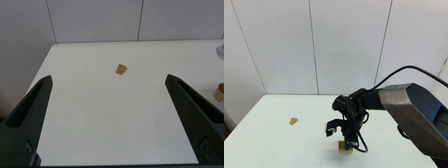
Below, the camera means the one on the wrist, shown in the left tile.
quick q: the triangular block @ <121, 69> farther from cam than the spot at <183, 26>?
No
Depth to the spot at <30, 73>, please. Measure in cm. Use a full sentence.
The camera sees the spot at <30, 73> at a depth of 83.1 centimeters.
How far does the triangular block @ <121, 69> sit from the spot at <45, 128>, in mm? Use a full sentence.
The estimated distance from the triangular block @ <121, 69> to the spot at <45, 128> is 316 millimeters.
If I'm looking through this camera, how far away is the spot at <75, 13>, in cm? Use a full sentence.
From the lens, the spot at <75, 13> is about 64.7 centimeters away.
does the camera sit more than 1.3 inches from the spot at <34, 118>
Yes
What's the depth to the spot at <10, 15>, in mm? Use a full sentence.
From the lens, the spot at <10, 15> is about 625 millimeters away.
